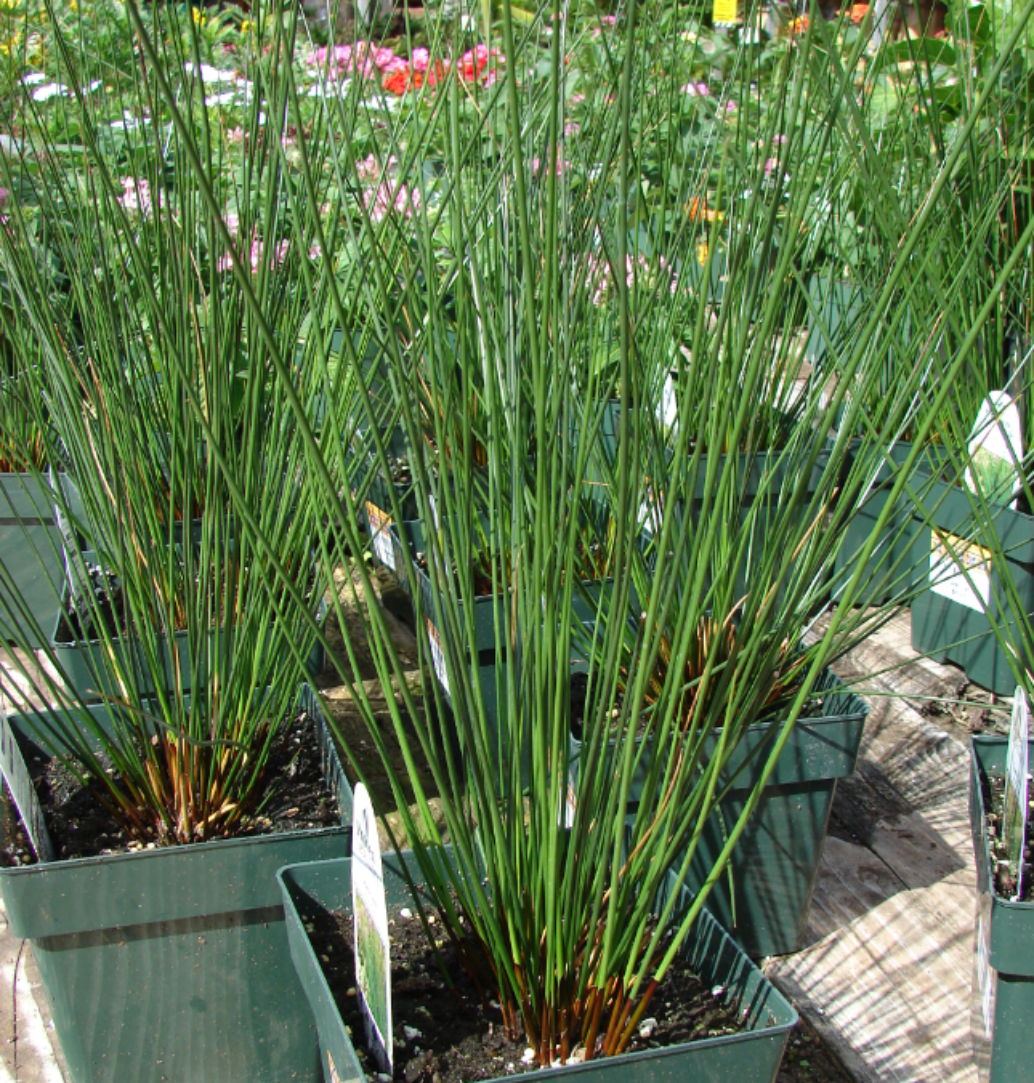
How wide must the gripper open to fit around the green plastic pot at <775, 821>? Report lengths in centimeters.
About 11.6 cm

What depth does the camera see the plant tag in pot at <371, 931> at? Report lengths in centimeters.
About 55.5 cm

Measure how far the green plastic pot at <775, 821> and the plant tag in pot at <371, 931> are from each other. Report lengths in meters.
About 0.249 m

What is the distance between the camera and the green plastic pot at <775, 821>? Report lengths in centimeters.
About 74.6 cm

